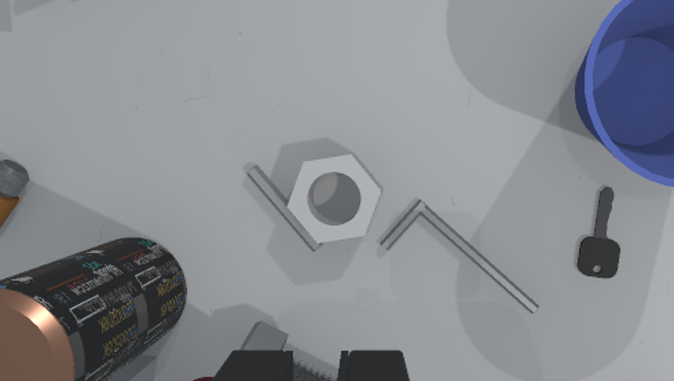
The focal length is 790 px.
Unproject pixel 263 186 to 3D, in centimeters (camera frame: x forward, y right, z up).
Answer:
(38.4, -3.5, 0.2)

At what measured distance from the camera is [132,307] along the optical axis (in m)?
0.325

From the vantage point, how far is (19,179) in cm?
38.7

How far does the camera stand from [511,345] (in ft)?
1.258

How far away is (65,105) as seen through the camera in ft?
1.305

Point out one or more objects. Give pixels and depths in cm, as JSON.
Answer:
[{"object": "nut", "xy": [308, 208], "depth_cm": 36.8}, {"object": "hex key", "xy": [461, 245], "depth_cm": 37.8}, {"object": "can", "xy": [44, 339], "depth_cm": 26.5}]

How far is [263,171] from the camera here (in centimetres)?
39.0

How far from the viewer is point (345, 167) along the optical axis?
1.197 ft

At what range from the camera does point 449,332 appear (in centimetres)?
38.6

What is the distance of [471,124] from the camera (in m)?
0.378

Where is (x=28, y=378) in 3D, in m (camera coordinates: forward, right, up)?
(0.267, -0.099, -0.061)
